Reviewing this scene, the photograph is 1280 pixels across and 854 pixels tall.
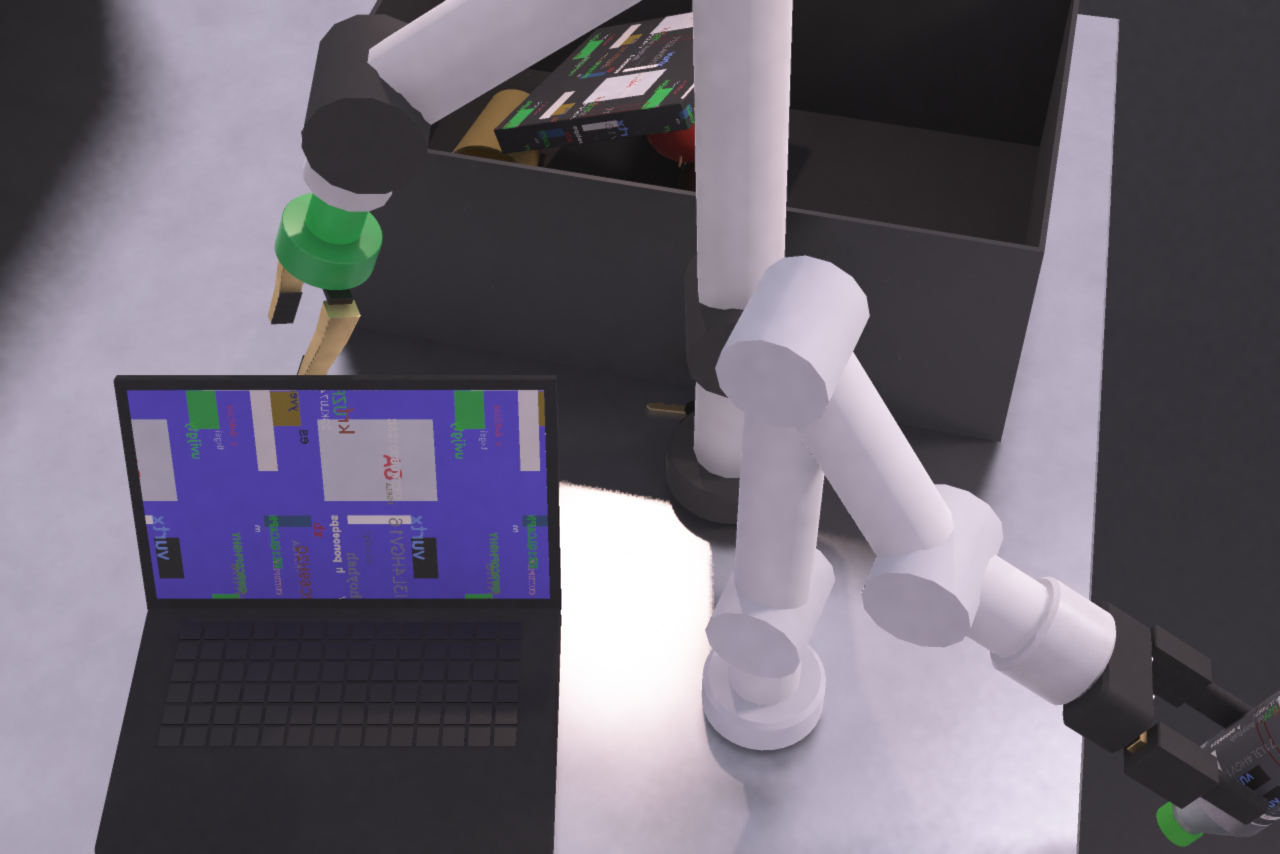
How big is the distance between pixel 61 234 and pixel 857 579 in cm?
82.9

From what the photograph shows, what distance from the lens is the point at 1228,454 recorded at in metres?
2.364

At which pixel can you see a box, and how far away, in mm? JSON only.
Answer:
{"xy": [611, 89], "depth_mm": 1584}

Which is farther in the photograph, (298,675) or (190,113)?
(190,113)

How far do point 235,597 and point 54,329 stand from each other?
1.246 feet

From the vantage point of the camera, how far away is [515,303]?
60.49 inches

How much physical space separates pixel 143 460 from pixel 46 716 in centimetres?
20.7

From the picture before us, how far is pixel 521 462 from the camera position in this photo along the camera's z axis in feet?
4.365

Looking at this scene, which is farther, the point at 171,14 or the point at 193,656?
the point at 171,14

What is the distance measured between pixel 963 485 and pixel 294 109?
0.796m

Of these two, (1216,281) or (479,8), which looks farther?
(1216,281)

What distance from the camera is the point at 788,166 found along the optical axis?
1.751 meters

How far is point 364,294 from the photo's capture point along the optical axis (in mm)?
1575

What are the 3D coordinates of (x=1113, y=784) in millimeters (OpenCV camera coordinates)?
(541, 409, 2037)

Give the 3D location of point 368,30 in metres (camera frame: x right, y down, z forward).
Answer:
(-0.182, -0.266, 1.195)

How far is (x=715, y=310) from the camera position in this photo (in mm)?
1309

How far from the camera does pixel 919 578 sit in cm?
107.3

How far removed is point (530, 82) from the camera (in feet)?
6.033
